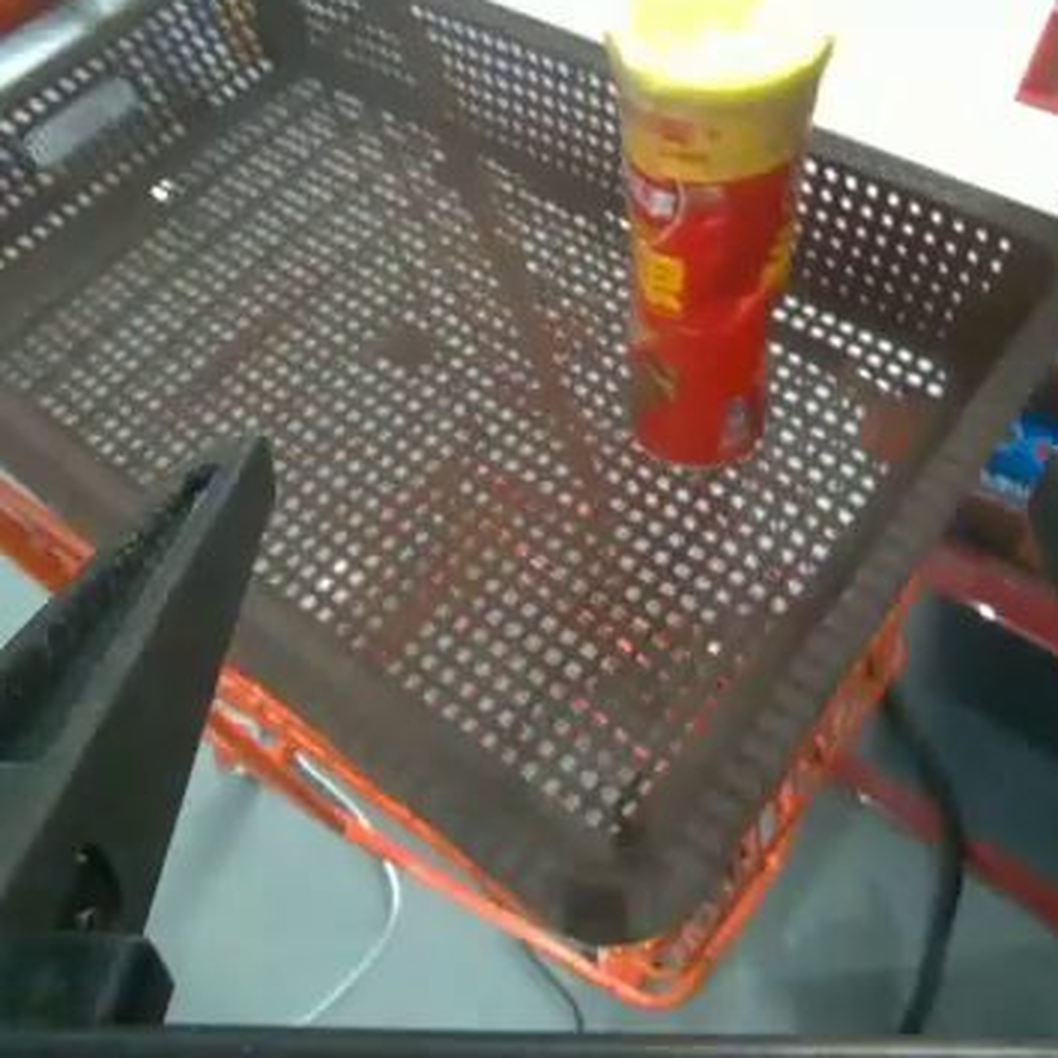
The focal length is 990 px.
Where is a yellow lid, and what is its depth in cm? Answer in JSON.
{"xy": [724, 40], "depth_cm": 30.1}
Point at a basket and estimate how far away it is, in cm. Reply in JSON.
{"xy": [258, 231], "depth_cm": 56.8}
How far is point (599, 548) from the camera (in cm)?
46.0
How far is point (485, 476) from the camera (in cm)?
48.1
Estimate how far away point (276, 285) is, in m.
0.549
